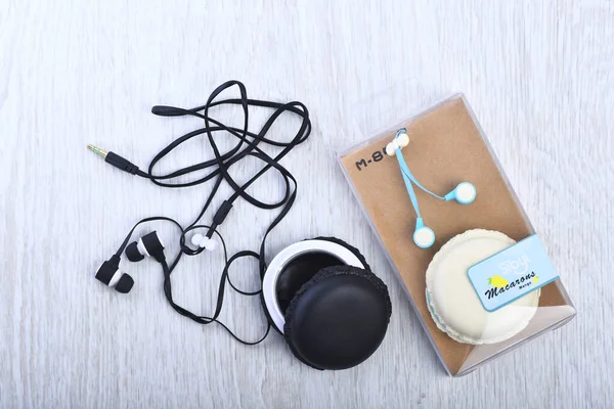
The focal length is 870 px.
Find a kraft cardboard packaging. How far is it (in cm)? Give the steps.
Position in the image: (442, 170)
Opposite edges: (401, 121), (508, 350)
Span in pixels = √((508 - 401)² + (350 - 121)²) = 253 px
Physical span ≈ 14.4 cm
Depth = focal length × physical span / span in pixels = 870 × 14.4 / 253 = 49.5 cm
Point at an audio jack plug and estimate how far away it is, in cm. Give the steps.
Position in the image: (115, 160)
Opposite edges: (87, 145), (137, 171)
Span in pixels = √((137 - 87)² + (171 - 145)²) = 56 px
Physical span ≈ 3.2 cm
Depth = focal length × physical span / span in pixels = 870 × 3.2 / 56 = 49.7 cm
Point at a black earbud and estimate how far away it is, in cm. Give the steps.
Position in the image: (115, 276)
Opposite edges: (102, 264), (129, 290)
Span in pixels = √((129 - 102)² + (290 - 264)²) = 37 px
Physical span ≈ 2.1 cm
Depth = focal length × physical span / span in pixels = 870 × 2.1 / 37 = 49.4 cm
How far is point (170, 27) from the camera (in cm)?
50.9
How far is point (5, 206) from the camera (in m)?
0.503
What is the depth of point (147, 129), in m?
0.506
